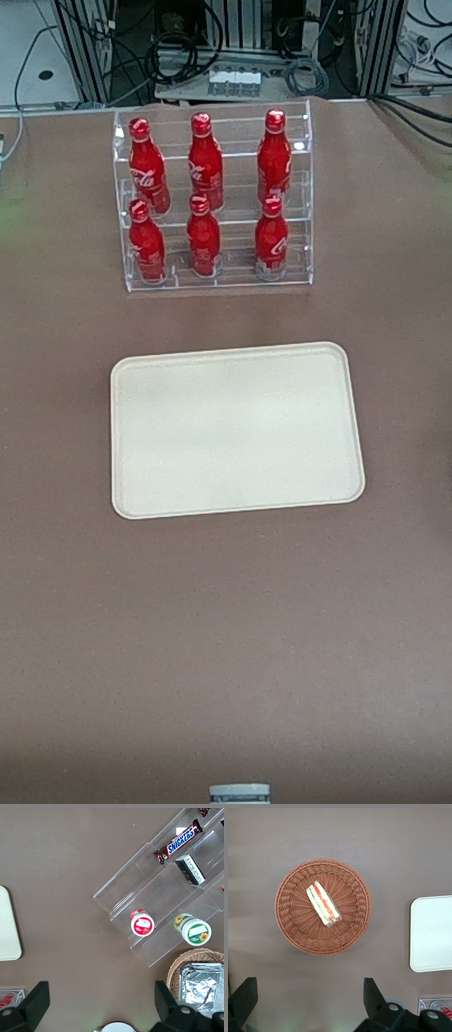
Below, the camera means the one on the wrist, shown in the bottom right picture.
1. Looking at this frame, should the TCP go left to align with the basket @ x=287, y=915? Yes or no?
yes
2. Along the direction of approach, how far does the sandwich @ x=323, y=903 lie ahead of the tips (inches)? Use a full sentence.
The forward distance from the fingertips along the gripper's axis to the sandwich @ x=323, y=903 is 13.8 in.
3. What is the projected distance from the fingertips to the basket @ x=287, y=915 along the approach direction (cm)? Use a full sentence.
Along where the gripper points, the separation between its tips and the basket @ x=287, y=915 is 42.6 cm.
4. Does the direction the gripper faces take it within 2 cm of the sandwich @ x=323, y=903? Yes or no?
no
